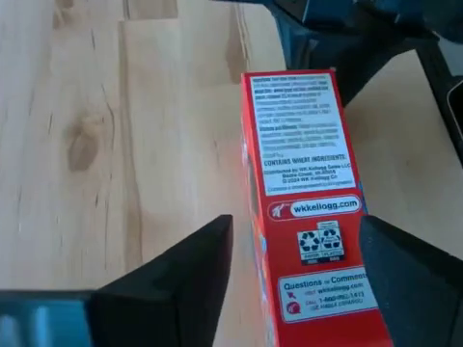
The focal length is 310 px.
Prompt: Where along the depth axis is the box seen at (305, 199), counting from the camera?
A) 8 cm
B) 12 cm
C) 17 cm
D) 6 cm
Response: B

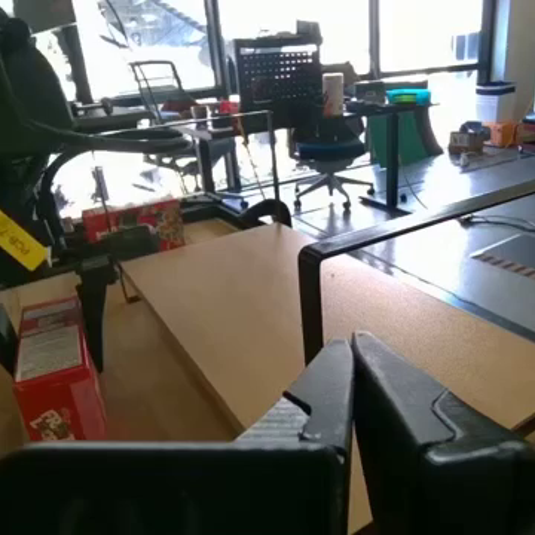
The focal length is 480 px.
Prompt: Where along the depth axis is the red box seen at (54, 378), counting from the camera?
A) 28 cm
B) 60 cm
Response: A

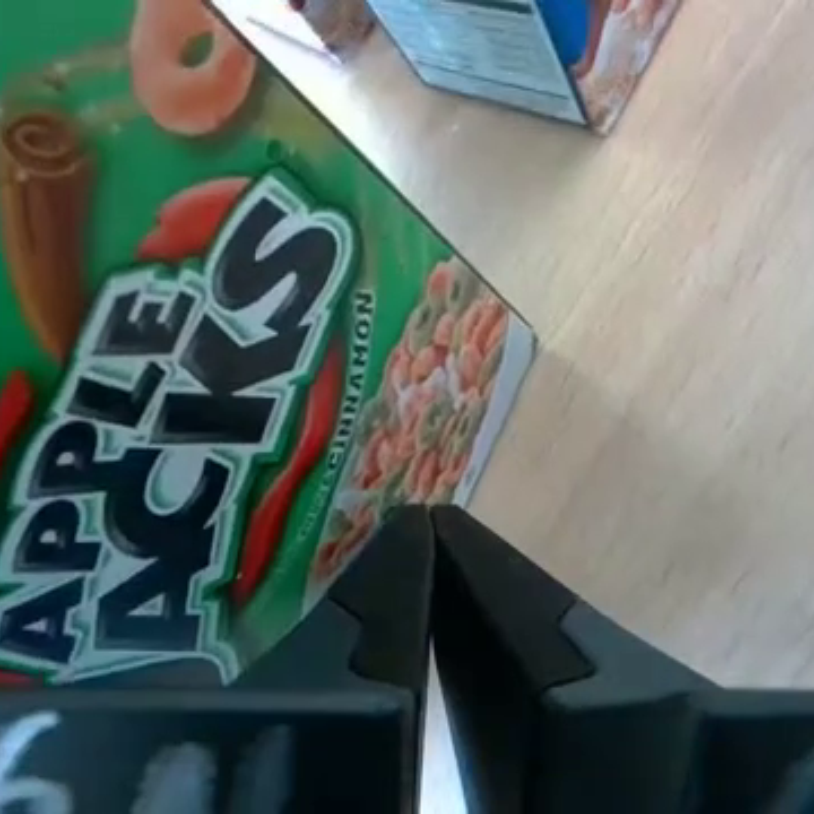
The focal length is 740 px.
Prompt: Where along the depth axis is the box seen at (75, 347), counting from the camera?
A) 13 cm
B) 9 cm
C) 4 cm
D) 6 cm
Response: D

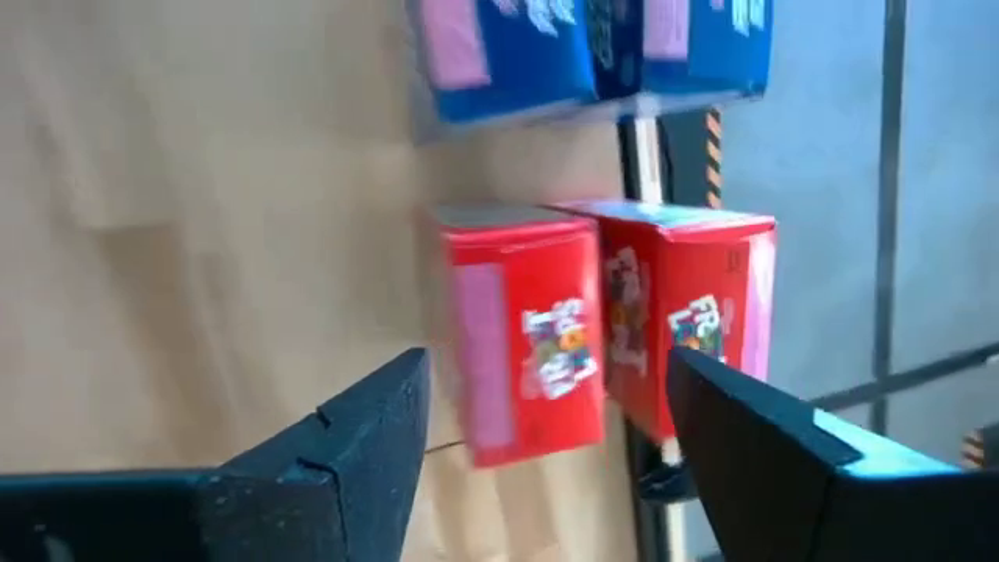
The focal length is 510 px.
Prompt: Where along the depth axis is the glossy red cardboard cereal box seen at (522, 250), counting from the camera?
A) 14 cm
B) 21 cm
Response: A

